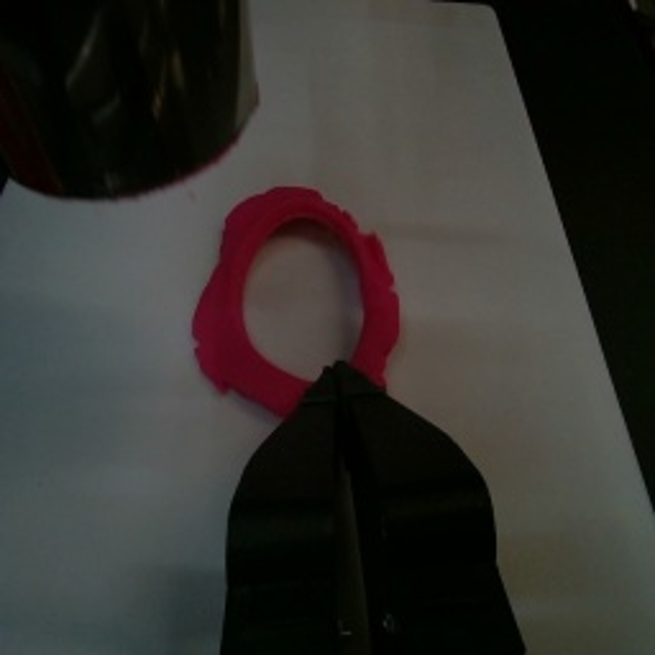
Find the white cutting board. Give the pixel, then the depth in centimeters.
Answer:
[510,387], 15.0 centimeters

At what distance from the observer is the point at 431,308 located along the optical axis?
0.162 meters

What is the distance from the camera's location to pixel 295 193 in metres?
0.174

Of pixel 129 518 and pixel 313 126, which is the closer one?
pixel 129 518

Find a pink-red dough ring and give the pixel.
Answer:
(236, 295)

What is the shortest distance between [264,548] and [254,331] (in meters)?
0.090

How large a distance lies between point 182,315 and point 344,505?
0.081m

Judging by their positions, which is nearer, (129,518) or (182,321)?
(129,518)

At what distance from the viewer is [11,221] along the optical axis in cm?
16.7

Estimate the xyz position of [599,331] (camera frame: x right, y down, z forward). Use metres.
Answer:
(0.112, 0.001, 0.163)

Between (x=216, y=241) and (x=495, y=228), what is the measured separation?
123 millimetres

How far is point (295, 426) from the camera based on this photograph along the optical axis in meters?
0.104

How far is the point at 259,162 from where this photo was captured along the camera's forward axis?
7.42 inches

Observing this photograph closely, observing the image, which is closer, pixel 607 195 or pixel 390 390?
pixel 390 390

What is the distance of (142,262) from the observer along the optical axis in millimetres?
162

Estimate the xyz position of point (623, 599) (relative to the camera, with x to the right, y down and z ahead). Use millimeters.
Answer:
(92, 63, 123)

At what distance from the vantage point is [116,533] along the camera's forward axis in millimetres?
123

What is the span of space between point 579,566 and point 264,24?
0.247 metres

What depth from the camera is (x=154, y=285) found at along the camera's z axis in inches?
6.23
